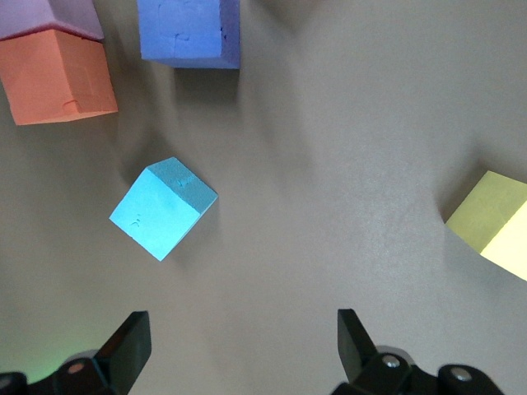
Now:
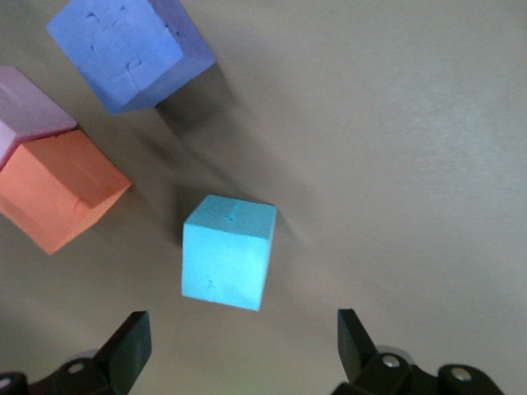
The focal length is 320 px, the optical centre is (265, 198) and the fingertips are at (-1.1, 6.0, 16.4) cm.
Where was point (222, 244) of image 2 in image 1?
[165, 199]
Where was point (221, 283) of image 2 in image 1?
[145, 226]
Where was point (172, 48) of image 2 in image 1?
[216, 47]
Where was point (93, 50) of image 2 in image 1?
[159, 7]
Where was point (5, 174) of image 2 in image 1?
[23, 41]
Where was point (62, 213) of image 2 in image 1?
[51, 101]
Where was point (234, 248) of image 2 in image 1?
[172, 206]
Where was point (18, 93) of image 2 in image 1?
out of view
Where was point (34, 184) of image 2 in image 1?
[43, 65]
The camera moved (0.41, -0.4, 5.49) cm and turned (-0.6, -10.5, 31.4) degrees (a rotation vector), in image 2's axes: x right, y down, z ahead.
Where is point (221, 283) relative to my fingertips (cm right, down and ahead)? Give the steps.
Same point in image 1: (145, 226)
Lens distortion: small
With the camera's turn undone = (145, 226) rotated by (0.6, 10.5, -31.4) degrees = (235, 262)
Parallax in y = 262 - 283 = -21 px
Pixels from centre = 262 - 198 = 64 px
Depth = (focal length * move down - pixels from centre * move ahead) / parallax = (320 * (-0.4) - 64 * 5.49) / (-21) = (-128 - 351.36) / (-21) = -479.36 / (-21) = 22.8 cm
Right of the camera = (x - centre x) * depth / focal length = (221 - 265) * 22.8 / 320 = -3.1 cm
Down from the camera = (y - centre y) * depth / focal length = (283 - 198) * 22.8 / 320 = 6.1 cm
From the fingertips = (right, down, depth) - fingertips = (-3.1, 6.1, 22.8) - (-1.1, 6.0, 16.4) = (-2.0, 0.1, 6.4) cm
Would closing now pinch that exact spot? no
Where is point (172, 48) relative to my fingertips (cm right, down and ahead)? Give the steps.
Same point in image 1: (216, 47)
Lens distortion: small
With the camera's turn undone = (216, 47) rotated by (0.6, 10.5, -31.4) degrees = (202, 79)
Parallax in y = 79 - 48 = 31 px
Pixels from centre = 79 - 198 = -119 px
Depth = (focal length * move down - pixels from centre * move ahead) / parallax = (320 * (-0.4) - (-119) * 5.49) / 31 = (-128 - (-653.31)) / 31 = 525.31 / 31 = 16.9 cm
Right of the camera = (x - centre x) * depth / focal length = (172 - 265) * 16.9 / 320 = -4.9 cm
Down from the camera = (y - centre y) * depth / focal length = (48 - 198) * 16.9 / 320 = -7.9 cm
From the fingertips = (right, down, depth) - fingertips = (-4.9, -7.9, 16.9) - (-1.1, 6.0, 16.4) = (-3.8, -13.9, 0.5) cm
Would closing now pinch that exact spot? no
